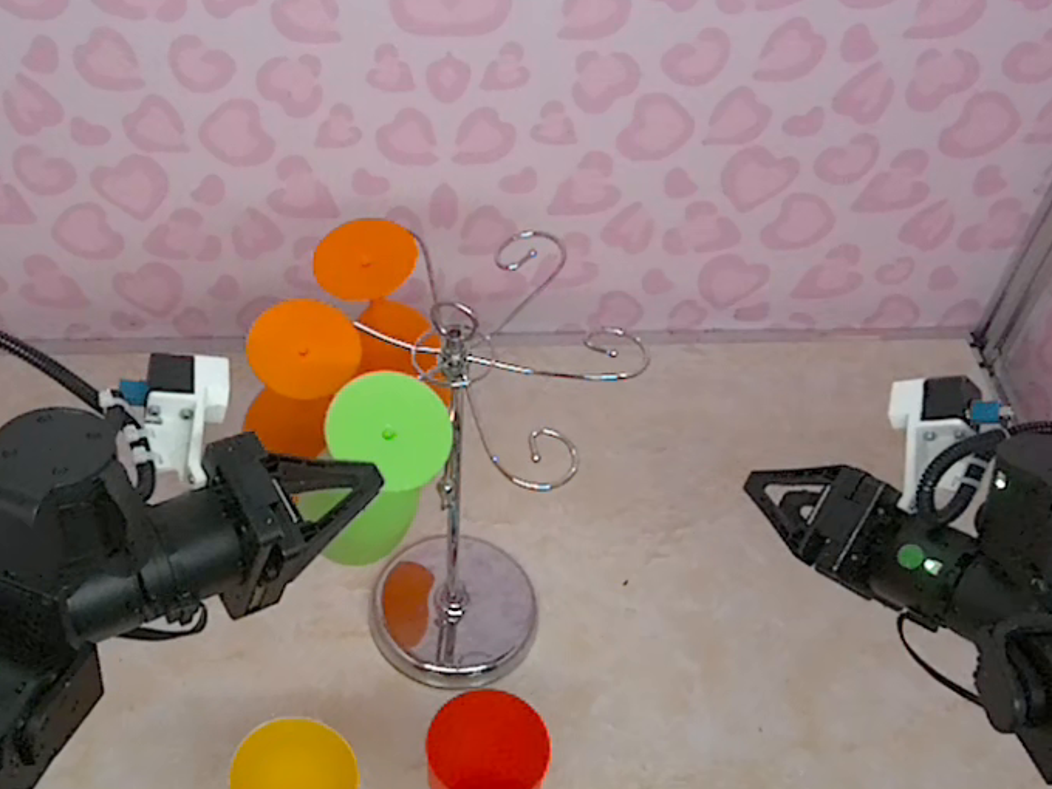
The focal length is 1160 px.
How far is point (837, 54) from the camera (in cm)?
101.9
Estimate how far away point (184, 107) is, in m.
1.049
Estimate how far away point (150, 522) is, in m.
0.592
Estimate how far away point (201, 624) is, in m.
0.604
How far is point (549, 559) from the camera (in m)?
1.059
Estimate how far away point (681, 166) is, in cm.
110.7
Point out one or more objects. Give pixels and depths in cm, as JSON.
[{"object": "yellow plastic wine glass", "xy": [291, 778], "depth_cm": 80.4}, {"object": "red plastic wine glass", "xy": [486, 755], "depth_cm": 76.4}]
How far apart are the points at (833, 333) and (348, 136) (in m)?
0.568
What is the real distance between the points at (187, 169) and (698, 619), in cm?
62.6
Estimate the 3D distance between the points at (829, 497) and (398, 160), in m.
0.550
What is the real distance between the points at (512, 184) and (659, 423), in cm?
28.0
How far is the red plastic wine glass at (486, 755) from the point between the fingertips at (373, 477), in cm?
22.2
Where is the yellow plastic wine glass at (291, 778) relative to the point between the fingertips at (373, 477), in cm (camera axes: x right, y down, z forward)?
-5.8, 21.4, 13.5
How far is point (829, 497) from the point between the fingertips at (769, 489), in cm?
7.1
